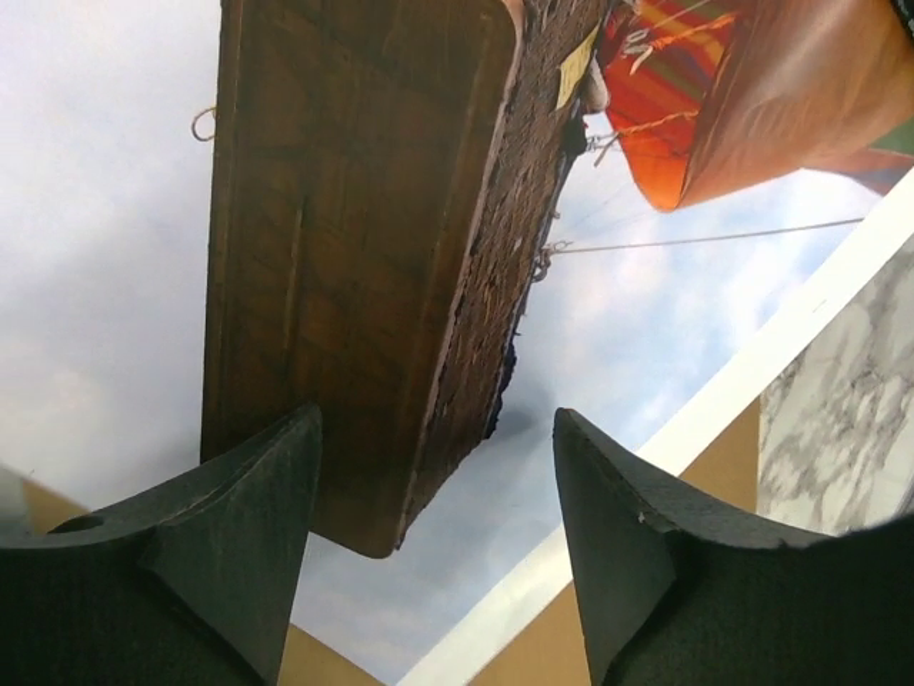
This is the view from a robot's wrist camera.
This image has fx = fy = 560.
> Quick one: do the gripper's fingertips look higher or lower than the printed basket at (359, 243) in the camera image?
Lower.
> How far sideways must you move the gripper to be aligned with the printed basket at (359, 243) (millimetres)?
Left: 15 millimeters.
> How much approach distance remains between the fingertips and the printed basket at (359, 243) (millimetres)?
10 millimeters.
